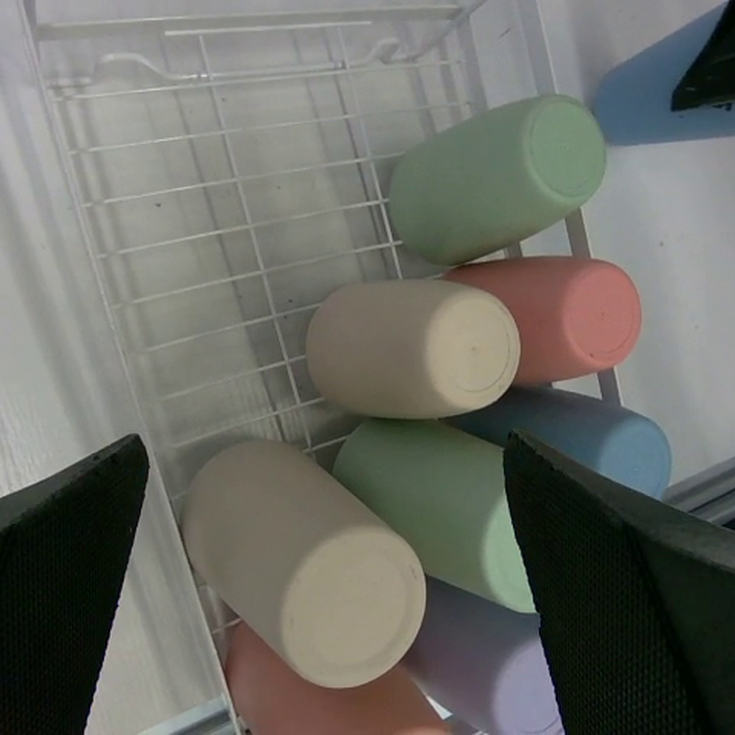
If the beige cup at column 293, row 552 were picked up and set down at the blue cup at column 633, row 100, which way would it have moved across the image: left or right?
Right.
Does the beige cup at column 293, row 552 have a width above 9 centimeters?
Nope.
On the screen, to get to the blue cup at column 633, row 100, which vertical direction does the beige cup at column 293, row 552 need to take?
Up.
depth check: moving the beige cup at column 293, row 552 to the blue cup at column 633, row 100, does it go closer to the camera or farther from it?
Farther.
